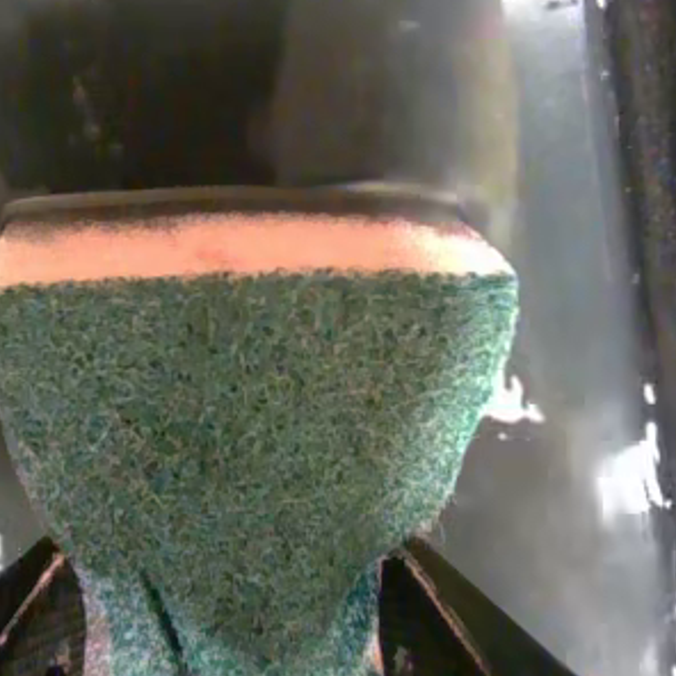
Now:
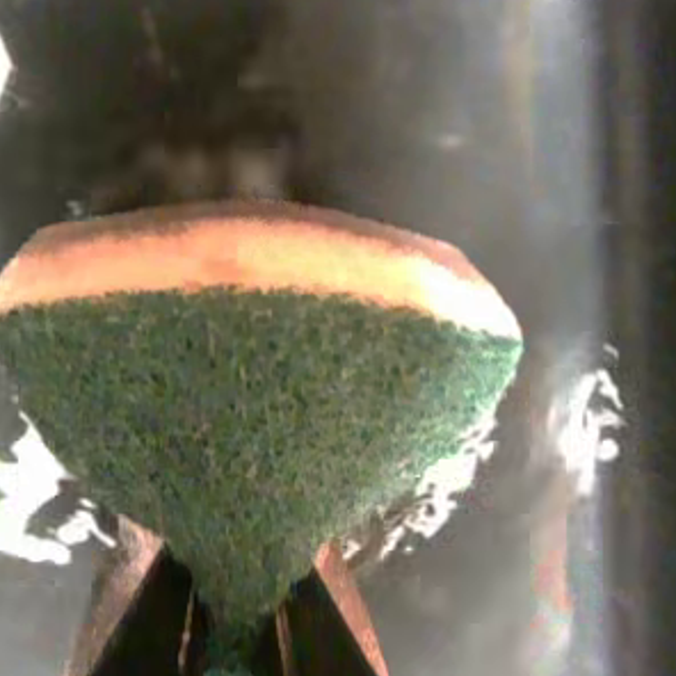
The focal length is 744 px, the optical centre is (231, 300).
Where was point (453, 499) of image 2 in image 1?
hidden
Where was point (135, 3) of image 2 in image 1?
[70, 77]
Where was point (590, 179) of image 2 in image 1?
[606, 231]
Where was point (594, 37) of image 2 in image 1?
[597, 74]
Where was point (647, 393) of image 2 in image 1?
out of view
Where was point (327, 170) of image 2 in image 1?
hidden
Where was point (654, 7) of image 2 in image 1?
[664, 38]
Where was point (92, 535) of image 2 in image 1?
hidden
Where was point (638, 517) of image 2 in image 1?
out of view
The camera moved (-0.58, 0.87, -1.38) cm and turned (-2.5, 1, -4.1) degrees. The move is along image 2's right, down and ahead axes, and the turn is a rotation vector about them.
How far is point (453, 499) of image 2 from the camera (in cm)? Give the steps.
In image 1: hidden, so can't triangulate
Depth ≈ 14.0 cm
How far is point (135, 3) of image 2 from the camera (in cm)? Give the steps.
In image 1: (70, 77)
Lens distortion: small
Without the rotation = (70, 77) rotated by (2.5, -1, 4.1) degrees = (72, 29)
Shift in x = 72 − 135 = -63 px
Pixels from centre = 72 − 231 = -159 px
Depth = (focal length × move right − pixels from centre × move ahead) / shift = (744 × (-0.58) − (-159) × (-1.38)) / (-63) = (-431.52 − 219.42) / (-63) = -650.94 / (-63) = 10.3 cm
